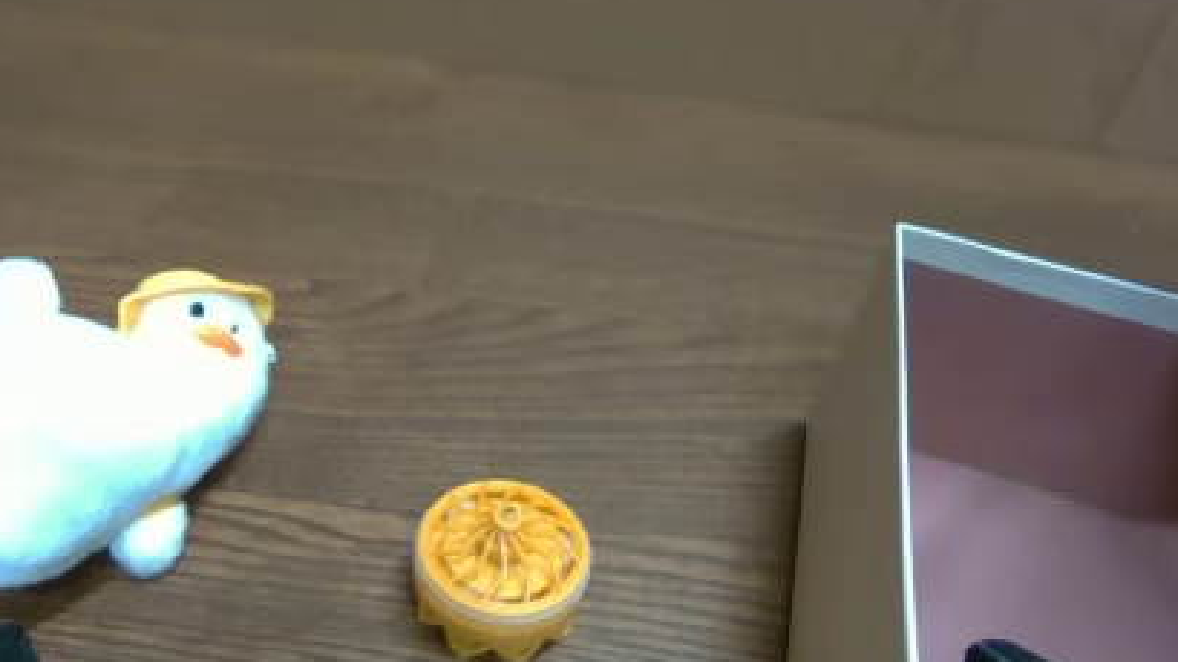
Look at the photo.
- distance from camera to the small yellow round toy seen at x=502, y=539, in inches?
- Approximately 10.8 in
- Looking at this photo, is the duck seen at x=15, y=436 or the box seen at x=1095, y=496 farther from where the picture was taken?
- The box
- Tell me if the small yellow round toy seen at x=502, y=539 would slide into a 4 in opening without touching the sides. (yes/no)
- Yes
